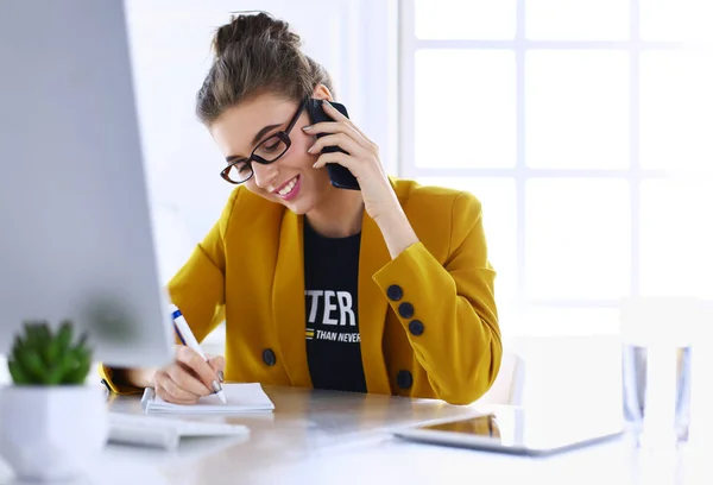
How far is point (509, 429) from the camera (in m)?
1.582
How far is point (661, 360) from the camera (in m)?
1.562
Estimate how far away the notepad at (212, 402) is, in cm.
177.0
